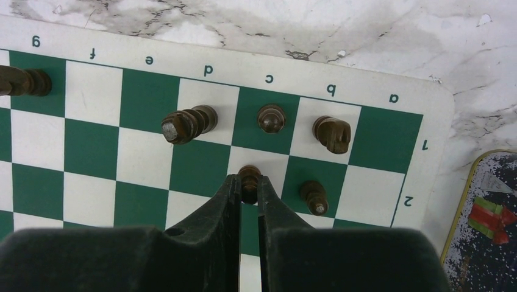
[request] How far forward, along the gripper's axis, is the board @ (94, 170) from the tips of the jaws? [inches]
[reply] 0.8 inches
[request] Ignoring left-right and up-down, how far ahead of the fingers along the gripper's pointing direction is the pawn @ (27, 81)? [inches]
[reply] 1.8 inches
